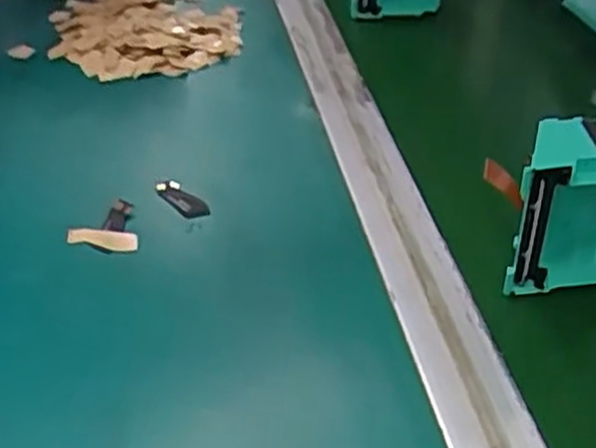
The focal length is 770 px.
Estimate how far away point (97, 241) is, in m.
0.39
